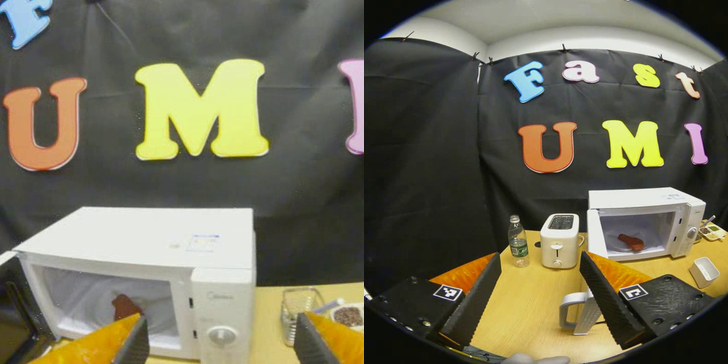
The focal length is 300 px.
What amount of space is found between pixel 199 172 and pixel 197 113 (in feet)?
0.604

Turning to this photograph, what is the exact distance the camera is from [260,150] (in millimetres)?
785

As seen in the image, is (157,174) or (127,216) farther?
(157,174)

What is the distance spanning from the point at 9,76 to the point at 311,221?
113.1 centimetres

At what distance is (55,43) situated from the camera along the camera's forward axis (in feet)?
2.660

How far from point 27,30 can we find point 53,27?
0.121m

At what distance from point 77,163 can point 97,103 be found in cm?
21.0

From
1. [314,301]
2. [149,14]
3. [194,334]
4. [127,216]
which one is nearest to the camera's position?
[194,334]

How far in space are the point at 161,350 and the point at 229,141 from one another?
60.8cm

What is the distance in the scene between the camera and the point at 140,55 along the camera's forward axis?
0.794 meters

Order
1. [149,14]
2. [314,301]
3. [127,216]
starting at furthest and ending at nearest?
1. [149,14]
2. [127,216]
3. [314,301]

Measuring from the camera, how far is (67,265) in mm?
449

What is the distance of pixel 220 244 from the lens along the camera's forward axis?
1.518 ft

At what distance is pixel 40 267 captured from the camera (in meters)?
0.488

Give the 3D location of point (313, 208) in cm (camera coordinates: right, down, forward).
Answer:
(36.6, 8.1, 76.3)

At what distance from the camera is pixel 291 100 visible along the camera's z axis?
745mm

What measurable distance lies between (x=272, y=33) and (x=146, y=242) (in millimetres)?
721

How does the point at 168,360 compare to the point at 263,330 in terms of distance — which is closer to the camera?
the point at 168,360

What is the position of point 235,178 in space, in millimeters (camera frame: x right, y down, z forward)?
(146, -12, 802)

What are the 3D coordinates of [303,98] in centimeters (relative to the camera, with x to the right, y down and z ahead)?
(32.8, -26.8, 73.6)

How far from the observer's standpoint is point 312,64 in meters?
0.711

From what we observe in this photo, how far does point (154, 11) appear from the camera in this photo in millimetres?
763

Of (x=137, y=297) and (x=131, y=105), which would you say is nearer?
(x=137, y=297)
